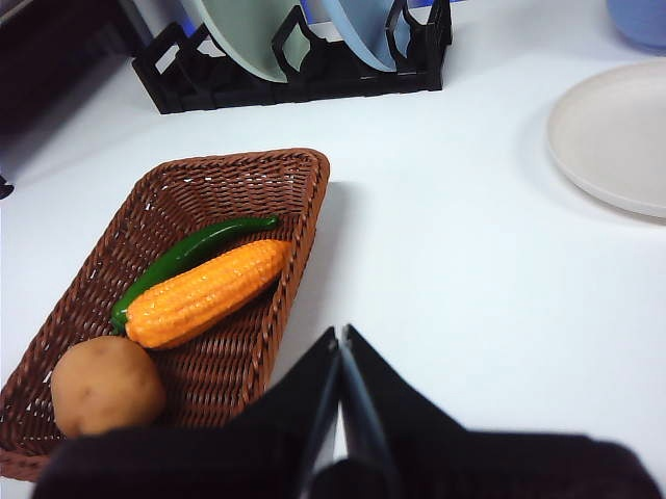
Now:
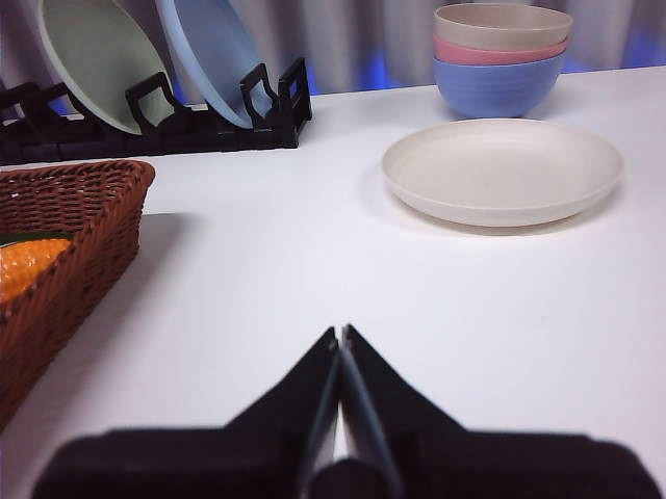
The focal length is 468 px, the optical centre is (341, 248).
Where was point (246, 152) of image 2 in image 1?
[389, 95]
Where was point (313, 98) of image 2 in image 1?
[453, 9]
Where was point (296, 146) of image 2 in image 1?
[441, 87]
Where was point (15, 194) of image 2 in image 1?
[208, 178]
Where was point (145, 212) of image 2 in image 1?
hidden
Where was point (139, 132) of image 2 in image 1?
[285, 80]
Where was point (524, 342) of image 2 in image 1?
out of view
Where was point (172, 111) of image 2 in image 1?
[309, 47]
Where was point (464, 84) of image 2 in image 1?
[644, 14]
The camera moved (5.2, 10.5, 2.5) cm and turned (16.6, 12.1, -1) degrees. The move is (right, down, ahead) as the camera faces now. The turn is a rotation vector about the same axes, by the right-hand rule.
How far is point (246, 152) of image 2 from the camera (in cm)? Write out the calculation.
Match in image 1: (389, 95)
Lens distortion: small
With the camera's turn undone = (389, 95) rotated by (-16.6, -12.1, 1) degrees = (291, 236)
Parallax in y = 236 - 152 = 84 px
Pixels from centre = 236 - 248 = -12 px
Depth = (focal length * move down - pixels from centre * move ahead) / parallax = (468 * 10.5 - (-12) * 2.5) / 84 = (4914 - (-30)) / 84 = 4944 / 84 = 58.9 cm
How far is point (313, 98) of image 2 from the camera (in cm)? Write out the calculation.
Match in image 1: (453, 9)
Lens distortion: small
With the camera's turn undone = (453, 9) rotated by (-16.6, -12.1, 1) degrees = (348, 167)
Parallax in y = 167 - 98 = 69 px
Pixels from centre = 167 - 248 = -81 px
Depth = (focal length * move down - pixels from centre * move ahead) / parallax = (468 * 10.5 - (-81) * 2.5) / 69 = (4914 - (-202.5)) / 69 = 5116.5 / 69 = 74.2 cm
